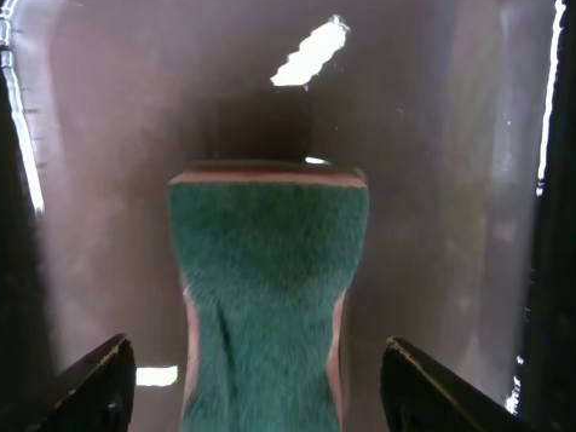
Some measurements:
up-down alignment to the green sponge, tool frame - 0.029 m up
the green sponge lateral position vs fingertips - 0.003 m right
TCP to the green sponge along tool axis - 0.016 m
